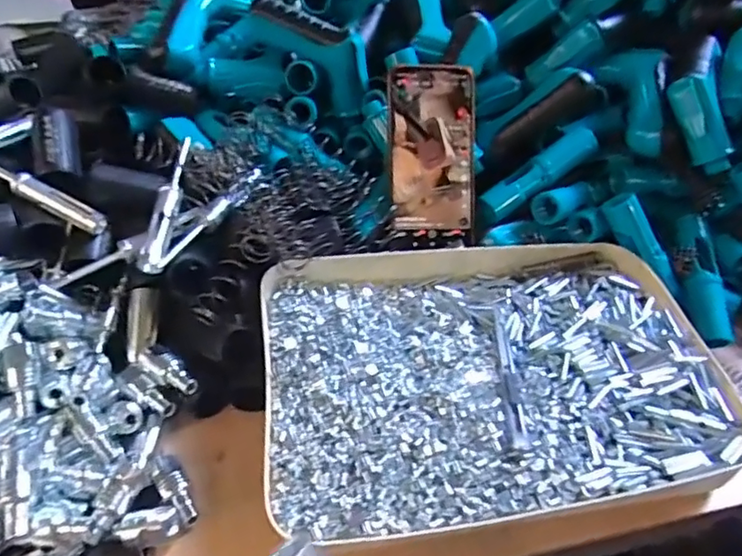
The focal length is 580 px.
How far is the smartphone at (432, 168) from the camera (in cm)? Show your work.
Opposite edges: (430, 64), (433, 247)
Actual size across the view ≈ 16.3 cm
Size in the image = sqrt((433 - 430)^2 + (247 - 64)^2) = 183 px
Depth = focal length * actual size / size in the image = 580 * 16.3 / 183 = 51.7 cm
